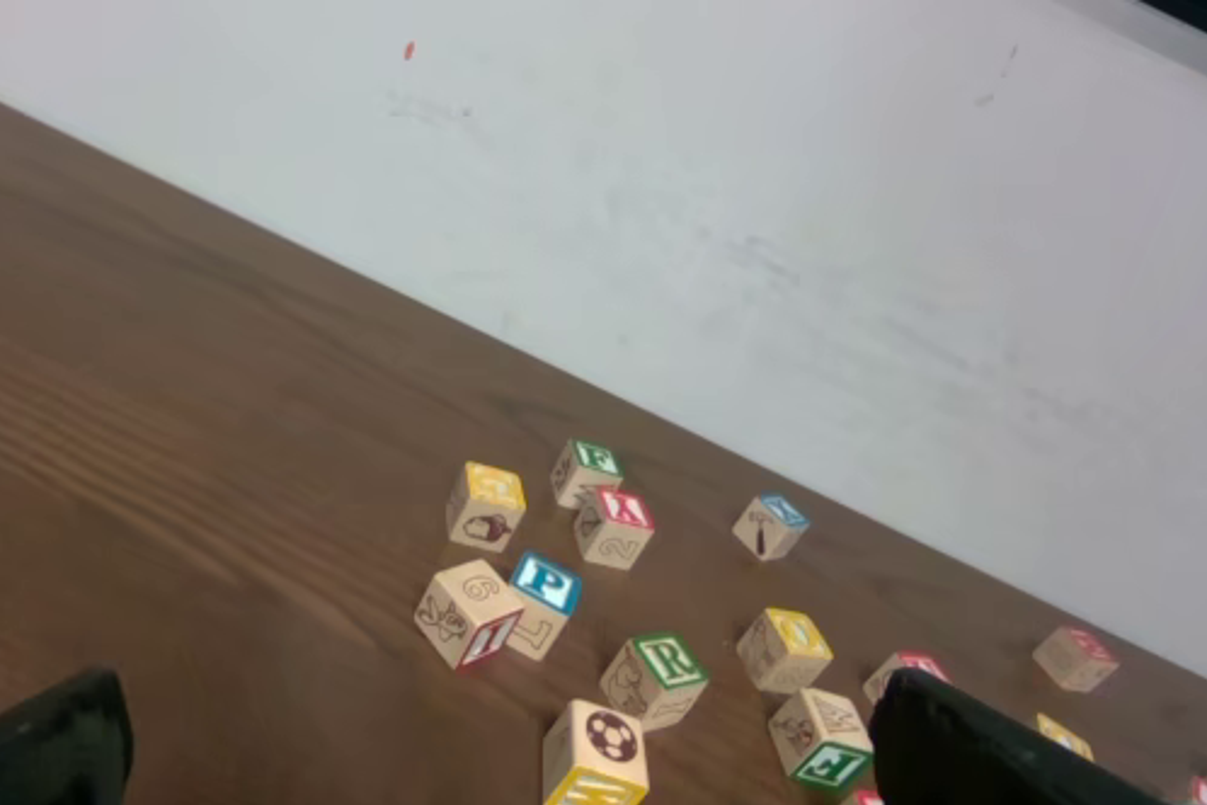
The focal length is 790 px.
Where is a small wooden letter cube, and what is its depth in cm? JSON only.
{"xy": [471, 607], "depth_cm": 32.0}
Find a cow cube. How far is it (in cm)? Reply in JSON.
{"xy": [784, 651], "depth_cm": 38.8}
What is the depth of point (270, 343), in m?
0.485
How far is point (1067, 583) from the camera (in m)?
0.631
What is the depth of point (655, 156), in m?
0.550
